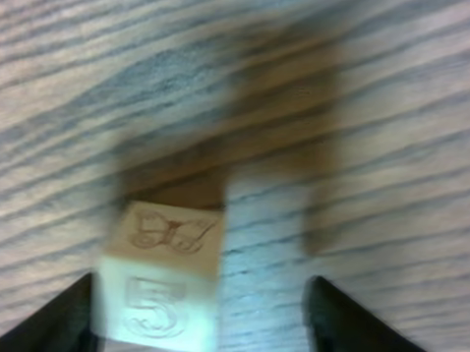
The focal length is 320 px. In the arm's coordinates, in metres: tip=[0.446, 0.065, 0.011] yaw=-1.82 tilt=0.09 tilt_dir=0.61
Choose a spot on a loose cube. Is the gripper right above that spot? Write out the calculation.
Loose cube: pixel (161, 278)
Where the gripper would land: (211, 291)
Offset right in the picture ≈ -0.012 m
Offset up in the picture ≈ 0.014 m
Picture right, in the arm's axes = (cos(yaw), sin(yaw)) = (cos(-1.82), sin(-1.82)) = (-0.247, -0.969)
Picture up, in the arm's axes = (-sin(yaw), cos(yaw)) = (0.969, -0.247)
Move = offset right × picture right + offset up × picture up = -0.012 × (-0.247, -0.969) + 0.014 × (0.969, -0.247) = (0.017, 0.008) m
New position = tip + move = (0.446, 0.065) + (0.017, 0.008) = (0.463, 0.073) m
Distance to move = √(0.017² + 0.008²) = 0.019 m
Lined up (within 0.02 m)? 0.019 < 0.02, so yes
